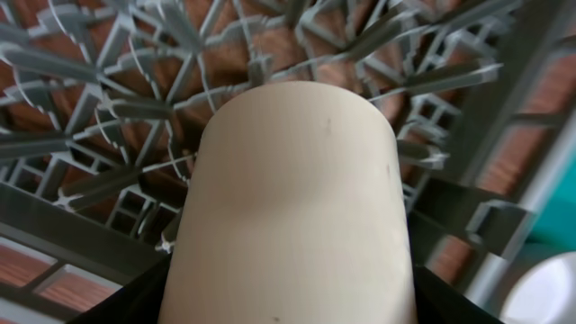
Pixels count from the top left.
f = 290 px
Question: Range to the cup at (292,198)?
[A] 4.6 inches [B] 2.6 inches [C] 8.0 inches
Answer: B

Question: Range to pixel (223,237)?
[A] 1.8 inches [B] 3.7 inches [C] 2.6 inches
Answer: C

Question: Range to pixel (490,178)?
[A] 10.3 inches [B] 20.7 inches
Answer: A

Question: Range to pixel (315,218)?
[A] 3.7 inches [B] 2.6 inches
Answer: B

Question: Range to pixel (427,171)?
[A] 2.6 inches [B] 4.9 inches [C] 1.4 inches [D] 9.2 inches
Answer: D

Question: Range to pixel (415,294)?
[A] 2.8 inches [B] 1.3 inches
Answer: A

